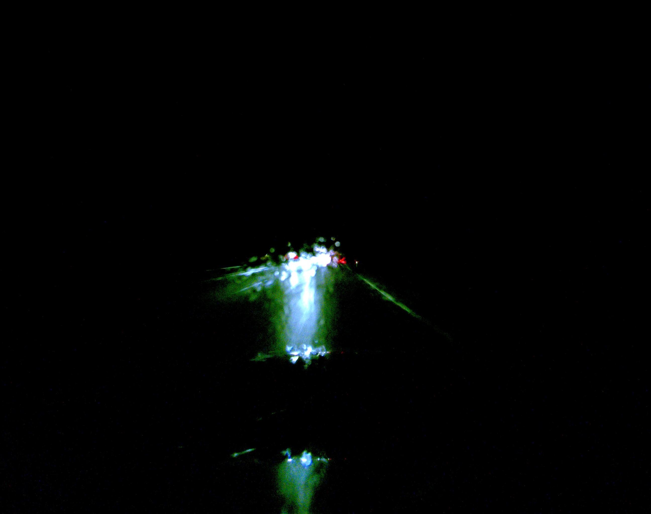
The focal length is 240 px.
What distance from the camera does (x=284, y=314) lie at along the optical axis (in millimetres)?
6273

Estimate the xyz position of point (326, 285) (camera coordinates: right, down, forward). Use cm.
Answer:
(-19, 142, 1182)

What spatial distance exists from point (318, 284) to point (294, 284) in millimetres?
1306

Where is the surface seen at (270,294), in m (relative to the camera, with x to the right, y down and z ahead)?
(-2.26, 1.46, 9.16)

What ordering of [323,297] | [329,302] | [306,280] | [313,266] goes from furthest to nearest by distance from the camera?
1. [313,266]
2. [306,280]
3. [323,297]
4. [329,302]

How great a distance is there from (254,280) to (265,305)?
11072 millimetres

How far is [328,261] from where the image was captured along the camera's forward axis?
2879 centimetres

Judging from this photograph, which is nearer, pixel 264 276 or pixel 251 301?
pixel 251 301

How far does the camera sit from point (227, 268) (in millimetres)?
17628

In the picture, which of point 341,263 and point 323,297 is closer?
point 323,297

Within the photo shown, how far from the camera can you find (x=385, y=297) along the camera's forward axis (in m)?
8.65

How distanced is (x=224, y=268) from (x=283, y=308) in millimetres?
11992

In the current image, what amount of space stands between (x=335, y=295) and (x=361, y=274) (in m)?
8.39

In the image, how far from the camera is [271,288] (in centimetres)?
1144

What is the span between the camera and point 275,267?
87.8 feet

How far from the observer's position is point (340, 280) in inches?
556

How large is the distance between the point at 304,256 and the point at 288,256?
62.9 ft

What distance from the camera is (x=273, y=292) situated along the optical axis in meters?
10.1

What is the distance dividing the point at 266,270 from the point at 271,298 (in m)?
16.7

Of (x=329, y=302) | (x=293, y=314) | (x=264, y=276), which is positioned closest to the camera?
(x=293, y=314)

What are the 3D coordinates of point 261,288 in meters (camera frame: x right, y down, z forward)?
(-3.32, 1.58, 11.80)

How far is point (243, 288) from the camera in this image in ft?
38.1

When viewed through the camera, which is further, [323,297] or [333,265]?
[333,265]
